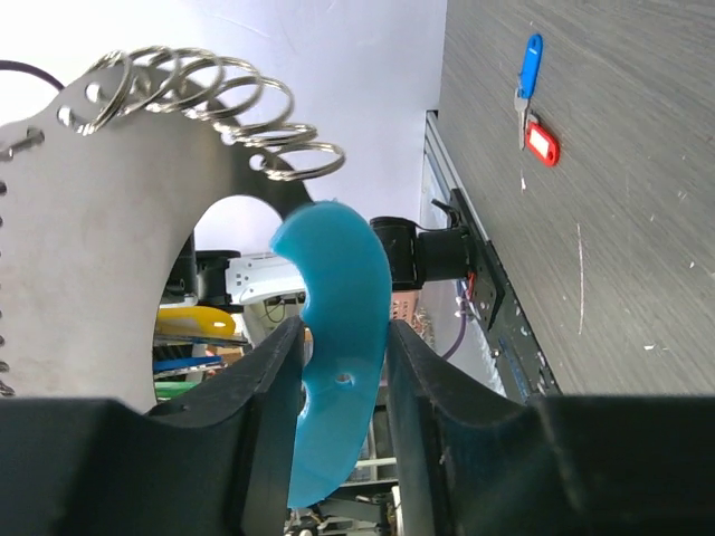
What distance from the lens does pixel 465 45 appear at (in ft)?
1.681

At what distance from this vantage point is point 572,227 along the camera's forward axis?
0.311 metres

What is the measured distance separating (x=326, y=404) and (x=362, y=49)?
0.631 meters

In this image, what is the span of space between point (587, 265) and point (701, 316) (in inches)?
3.82

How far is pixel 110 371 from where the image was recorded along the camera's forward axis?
0.149 m

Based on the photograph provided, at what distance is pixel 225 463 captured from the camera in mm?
60

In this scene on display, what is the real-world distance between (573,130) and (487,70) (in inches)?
7.35

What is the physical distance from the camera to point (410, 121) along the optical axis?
0.740 m

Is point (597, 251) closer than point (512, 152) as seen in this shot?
Yes

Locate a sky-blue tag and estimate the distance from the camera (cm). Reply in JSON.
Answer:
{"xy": [335, 335], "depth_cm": 13.5}

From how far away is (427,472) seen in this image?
0.251ft

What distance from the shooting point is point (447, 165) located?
2.111 feet

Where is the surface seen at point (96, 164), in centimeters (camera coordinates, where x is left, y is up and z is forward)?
(6.9, 3.0, 11.9)

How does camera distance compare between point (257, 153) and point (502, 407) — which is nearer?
point (502, 407)

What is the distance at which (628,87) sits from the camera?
239 mm

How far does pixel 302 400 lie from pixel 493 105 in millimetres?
399

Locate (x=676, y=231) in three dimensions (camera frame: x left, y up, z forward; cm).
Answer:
(-16.0, 2.0, 21.4)

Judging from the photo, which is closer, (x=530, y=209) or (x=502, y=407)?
(x=502, y=407)
